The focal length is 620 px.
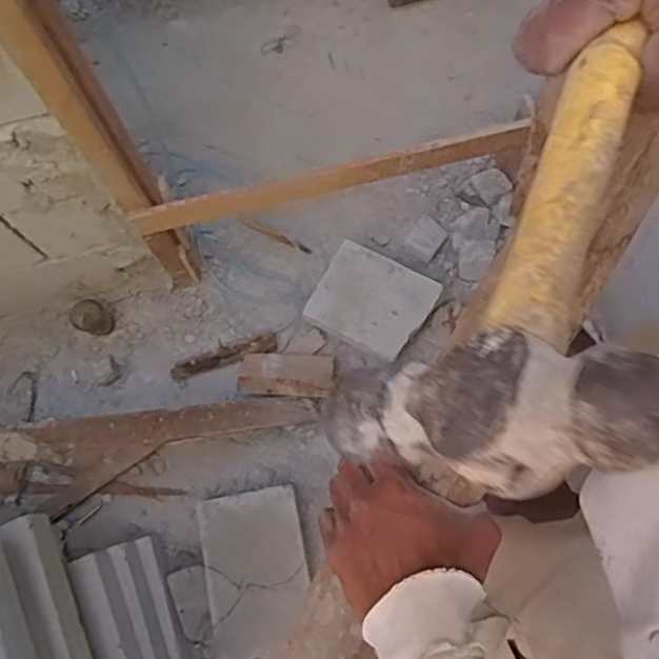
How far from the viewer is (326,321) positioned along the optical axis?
1.35 m

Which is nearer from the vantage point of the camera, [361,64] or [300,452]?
[300,452]

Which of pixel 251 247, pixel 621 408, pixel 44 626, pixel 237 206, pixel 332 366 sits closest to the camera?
pixel 621 408

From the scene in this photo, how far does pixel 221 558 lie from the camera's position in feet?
3.99

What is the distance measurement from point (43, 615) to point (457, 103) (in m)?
1.41

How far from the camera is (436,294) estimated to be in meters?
1.36

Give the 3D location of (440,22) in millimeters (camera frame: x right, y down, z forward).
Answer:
(295, -814, 1648)

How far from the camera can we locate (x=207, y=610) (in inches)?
48.29

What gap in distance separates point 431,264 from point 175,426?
68.5cm

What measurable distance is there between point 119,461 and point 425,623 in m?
1.10

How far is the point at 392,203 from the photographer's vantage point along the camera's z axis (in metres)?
1.50

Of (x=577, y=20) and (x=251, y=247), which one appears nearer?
(x=577, y=20)

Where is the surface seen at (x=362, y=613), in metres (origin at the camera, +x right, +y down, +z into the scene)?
(0.023, 0.200, 0.439)

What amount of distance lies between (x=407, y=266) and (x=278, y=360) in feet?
1.23

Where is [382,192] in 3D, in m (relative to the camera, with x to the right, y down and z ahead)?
(0.128, -0.332, 1.501)

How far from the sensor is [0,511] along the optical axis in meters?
1.36

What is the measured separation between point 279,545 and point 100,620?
1.106 feet

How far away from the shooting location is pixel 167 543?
130.3cm

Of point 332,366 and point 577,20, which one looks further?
point 332,366

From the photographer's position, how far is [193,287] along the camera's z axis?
144.4 cm

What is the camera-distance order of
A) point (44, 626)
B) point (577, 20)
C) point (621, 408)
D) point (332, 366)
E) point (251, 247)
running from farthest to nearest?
point (251, 247) > point (332, 366) > point (44, 626) > point (577, 20) > point (621, 408)

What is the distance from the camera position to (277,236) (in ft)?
4.91

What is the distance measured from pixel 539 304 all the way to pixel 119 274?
1294 mm
